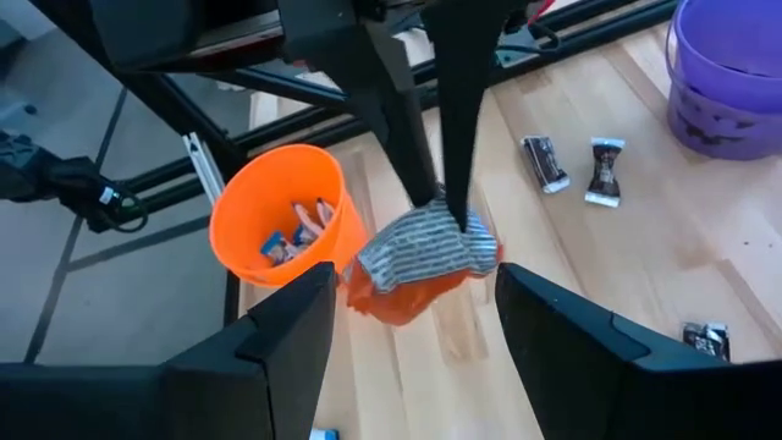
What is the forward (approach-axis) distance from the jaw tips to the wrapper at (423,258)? approx. 1.4 centimetres
